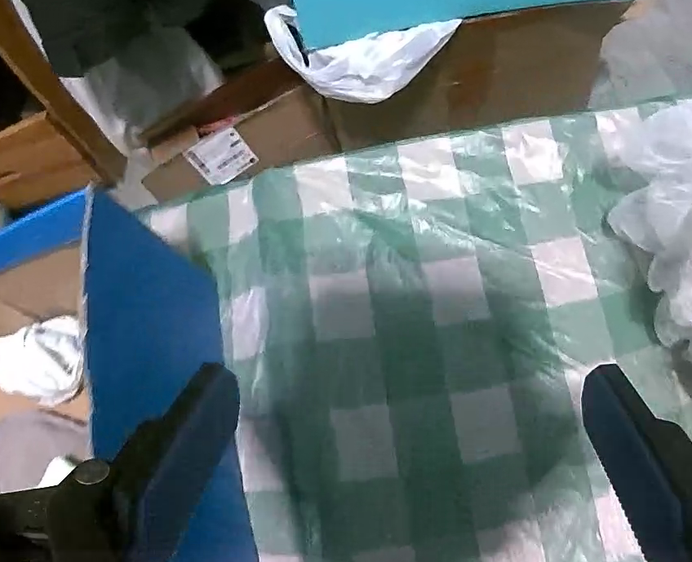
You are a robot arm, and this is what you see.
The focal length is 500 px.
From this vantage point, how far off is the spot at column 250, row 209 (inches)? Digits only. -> 11.1
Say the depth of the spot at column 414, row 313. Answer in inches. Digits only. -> 9.8
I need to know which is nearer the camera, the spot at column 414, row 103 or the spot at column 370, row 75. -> spot at column 370, row 75
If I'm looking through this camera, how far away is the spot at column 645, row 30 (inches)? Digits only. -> 28.5
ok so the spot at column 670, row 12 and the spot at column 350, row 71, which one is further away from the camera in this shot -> spot at column 670, row 12
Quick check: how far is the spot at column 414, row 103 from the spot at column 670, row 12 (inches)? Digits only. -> 27.1
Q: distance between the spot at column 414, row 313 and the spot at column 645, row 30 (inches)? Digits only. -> 33.4
